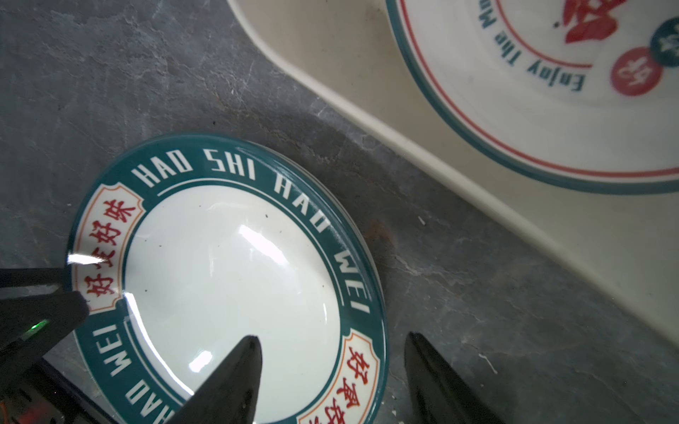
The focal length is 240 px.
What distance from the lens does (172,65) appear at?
0.502ft

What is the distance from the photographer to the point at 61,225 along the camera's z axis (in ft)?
0.631

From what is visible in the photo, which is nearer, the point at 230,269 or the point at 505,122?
the point at 505,122

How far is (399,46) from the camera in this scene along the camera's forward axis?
12.1 centimetres

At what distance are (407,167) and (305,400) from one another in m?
0.148

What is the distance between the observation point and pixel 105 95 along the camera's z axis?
166 mm

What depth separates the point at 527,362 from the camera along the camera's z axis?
0.139 metres

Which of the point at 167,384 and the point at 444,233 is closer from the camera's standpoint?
the point at 444,233

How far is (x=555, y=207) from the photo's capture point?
0.121 metres

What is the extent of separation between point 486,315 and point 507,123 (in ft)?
0.331

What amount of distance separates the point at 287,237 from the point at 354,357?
0.234ft

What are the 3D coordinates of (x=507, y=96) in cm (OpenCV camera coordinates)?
(8.5, -5.2, 11.5)

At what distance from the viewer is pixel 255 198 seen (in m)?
0.133

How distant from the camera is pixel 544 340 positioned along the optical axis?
0.444 feet

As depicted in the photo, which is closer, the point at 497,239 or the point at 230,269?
the point at 497,239

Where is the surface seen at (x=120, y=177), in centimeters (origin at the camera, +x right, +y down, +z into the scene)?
(-12.0, -1.7, 13.4)

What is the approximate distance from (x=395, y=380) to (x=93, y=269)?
208 millimetres

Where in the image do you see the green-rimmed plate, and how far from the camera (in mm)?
(227, 275), 155 mm
